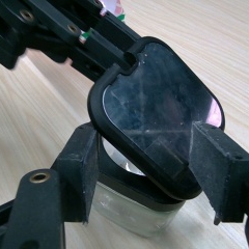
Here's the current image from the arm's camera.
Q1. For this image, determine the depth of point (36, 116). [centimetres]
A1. 25.3 centimetres

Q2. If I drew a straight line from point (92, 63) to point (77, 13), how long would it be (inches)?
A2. 1.8 inches

